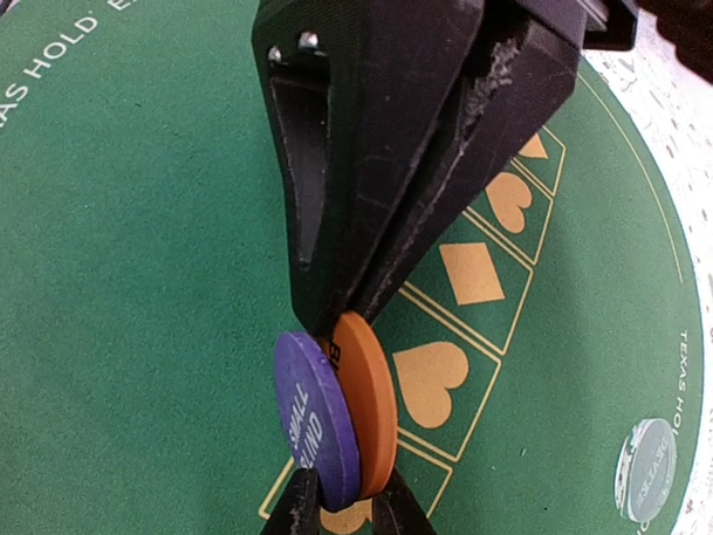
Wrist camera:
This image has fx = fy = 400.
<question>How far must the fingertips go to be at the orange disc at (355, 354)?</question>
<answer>4.0cm</answer>
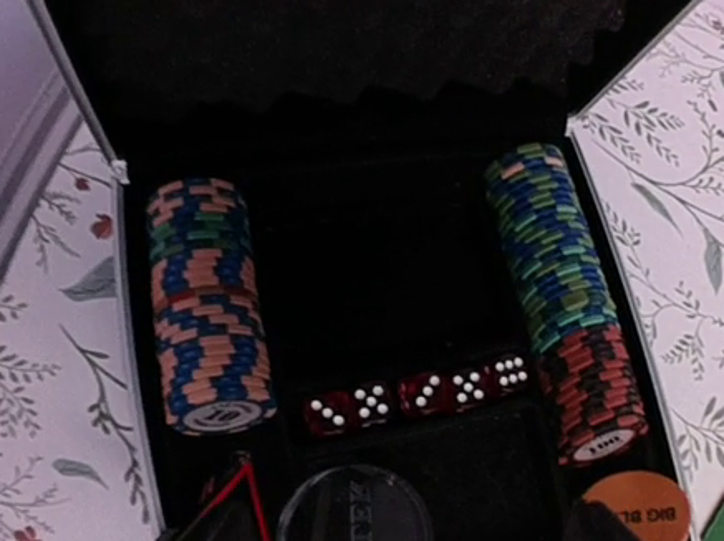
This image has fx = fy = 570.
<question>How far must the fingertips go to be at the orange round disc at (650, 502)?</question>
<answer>14.9cm</answer>
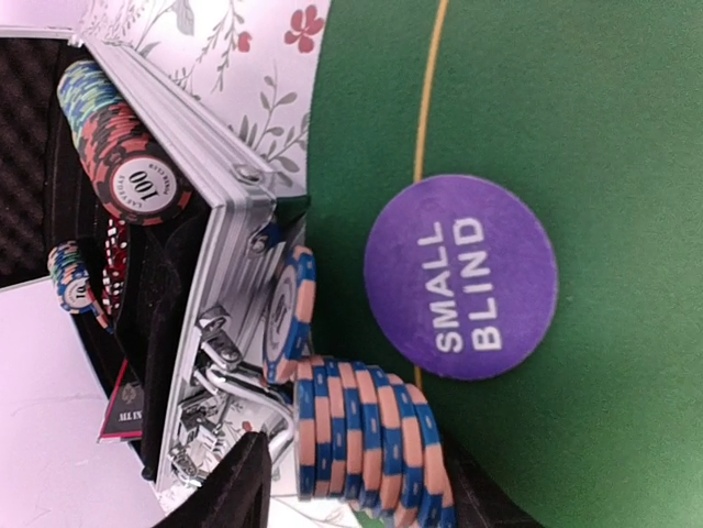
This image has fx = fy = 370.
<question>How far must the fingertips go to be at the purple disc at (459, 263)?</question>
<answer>5.8cm</answer>
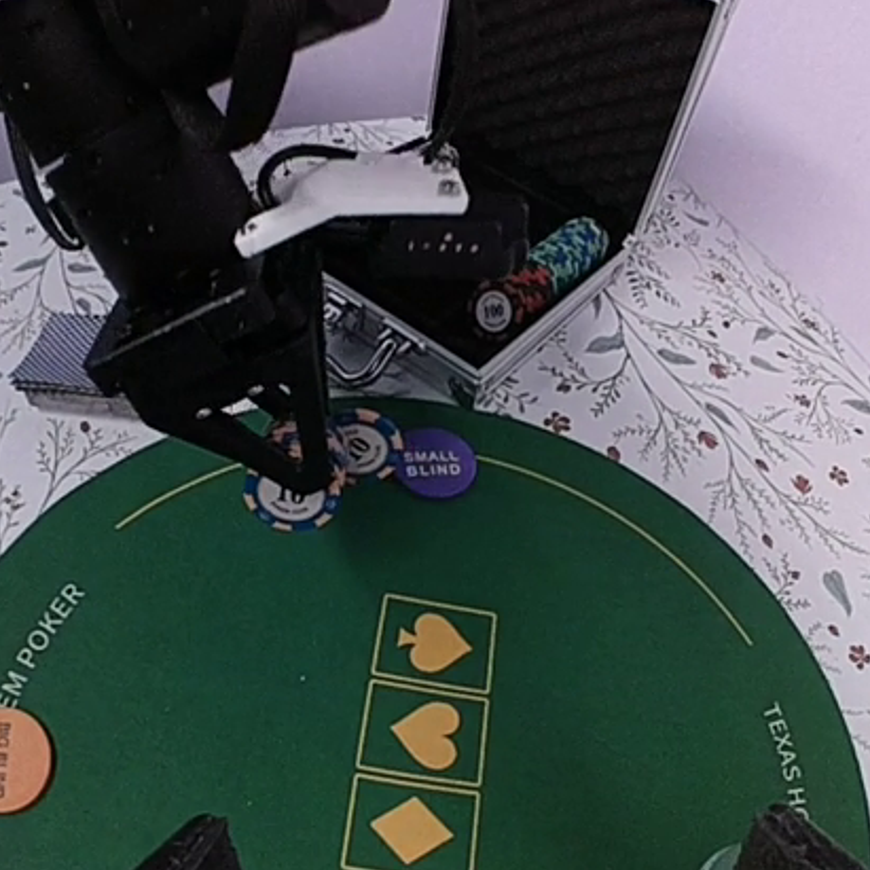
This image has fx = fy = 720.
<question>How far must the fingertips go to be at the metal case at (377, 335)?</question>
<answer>37.2cm</answer>
